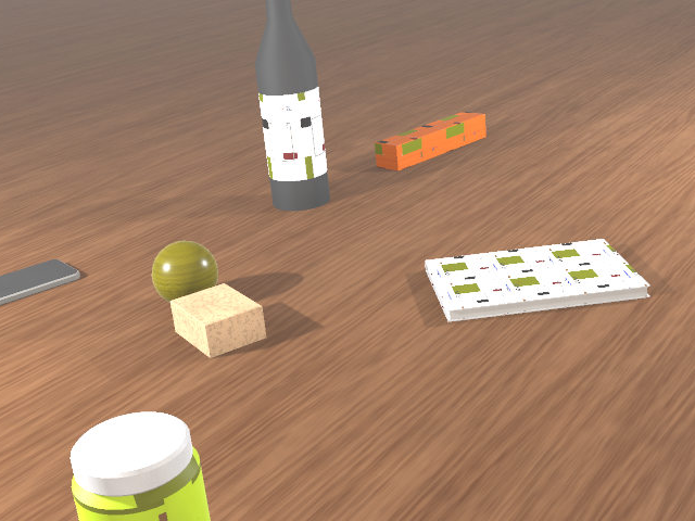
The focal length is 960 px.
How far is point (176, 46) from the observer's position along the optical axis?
2.73m

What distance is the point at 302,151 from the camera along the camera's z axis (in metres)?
1.21

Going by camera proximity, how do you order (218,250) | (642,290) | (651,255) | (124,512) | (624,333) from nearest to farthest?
(124,512) → (624,333) → (642,290) → (651,255) → (218,250)

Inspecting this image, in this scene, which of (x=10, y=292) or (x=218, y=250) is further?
(x=218, y=250)

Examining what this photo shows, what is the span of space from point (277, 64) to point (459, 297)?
1.385ft

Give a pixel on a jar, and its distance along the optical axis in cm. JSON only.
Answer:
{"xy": [138, 471], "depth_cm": 51.2}

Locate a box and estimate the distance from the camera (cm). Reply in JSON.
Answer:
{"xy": [430, 140], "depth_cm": 139.1}

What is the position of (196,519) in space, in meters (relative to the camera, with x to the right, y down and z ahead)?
(-0.085, 0.146, 0.542)

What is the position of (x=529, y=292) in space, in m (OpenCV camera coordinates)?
(0.170, 0.030, 0.904)

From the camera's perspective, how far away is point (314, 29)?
2.76m

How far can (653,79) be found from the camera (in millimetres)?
1738

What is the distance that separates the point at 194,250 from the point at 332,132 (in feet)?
2.26

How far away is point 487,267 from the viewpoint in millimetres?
970

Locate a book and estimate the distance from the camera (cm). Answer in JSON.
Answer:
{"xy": [532, 280], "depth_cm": 92.9}

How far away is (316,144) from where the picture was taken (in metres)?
1.22

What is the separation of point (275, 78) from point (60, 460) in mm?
597

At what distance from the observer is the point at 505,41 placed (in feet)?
7.41

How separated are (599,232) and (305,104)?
38.9 cm

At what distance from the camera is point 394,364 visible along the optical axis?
2.698ft

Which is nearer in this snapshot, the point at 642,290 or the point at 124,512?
the point at 124,512

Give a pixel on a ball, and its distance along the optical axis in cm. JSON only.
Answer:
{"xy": [184, 270], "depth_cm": 94.2}
